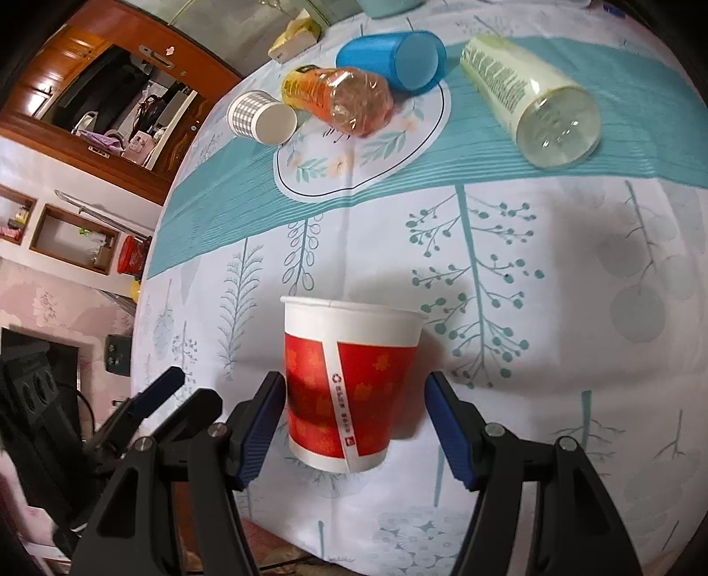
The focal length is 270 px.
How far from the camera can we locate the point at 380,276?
0.171 metres

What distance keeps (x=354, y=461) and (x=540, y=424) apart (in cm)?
9.6

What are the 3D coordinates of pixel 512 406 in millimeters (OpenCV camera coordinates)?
(81, 52, 116)

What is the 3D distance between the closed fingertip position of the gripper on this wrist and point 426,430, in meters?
0.051

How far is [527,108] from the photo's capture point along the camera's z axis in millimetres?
87

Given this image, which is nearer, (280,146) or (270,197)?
(270,197)

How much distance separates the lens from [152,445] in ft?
0.203

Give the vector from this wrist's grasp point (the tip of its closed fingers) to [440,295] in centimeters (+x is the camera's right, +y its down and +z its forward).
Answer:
(4.8, -4.2, 2.0)

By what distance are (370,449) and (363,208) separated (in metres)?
0.158

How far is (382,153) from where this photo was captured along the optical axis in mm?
194

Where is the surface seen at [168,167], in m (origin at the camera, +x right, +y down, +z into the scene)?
(-0.991, -0.731, 1.048)

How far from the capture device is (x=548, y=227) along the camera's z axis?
0.402 feet

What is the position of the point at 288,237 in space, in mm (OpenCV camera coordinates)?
(-58, -58, 224)

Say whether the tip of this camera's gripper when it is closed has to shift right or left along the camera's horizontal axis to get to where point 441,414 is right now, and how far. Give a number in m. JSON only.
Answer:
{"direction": "right", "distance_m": 0.033}

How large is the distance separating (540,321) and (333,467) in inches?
4.94

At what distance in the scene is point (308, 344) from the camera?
10.4 cm

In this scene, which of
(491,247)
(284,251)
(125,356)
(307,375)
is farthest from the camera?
(125,356)

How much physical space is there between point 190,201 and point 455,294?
458mm

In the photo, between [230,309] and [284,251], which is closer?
[284,251]

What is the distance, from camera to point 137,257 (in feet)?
3.359

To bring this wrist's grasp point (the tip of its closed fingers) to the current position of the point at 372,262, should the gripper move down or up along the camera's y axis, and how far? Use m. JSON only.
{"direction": "up", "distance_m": 0.065}

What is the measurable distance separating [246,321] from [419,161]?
0.195 meters

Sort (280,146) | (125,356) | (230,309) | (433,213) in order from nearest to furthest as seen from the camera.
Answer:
1. (433,213)
2. (230,309)
3. (280,146)
4. (125,356)

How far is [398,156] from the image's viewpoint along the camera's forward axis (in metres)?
0.186

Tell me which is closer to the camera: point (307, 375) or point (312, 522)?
point (307, 375)

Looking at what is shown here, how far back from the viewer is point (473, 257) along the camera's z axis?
14.4 centimetres

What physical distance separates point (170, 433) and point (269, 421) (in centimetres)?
5.8
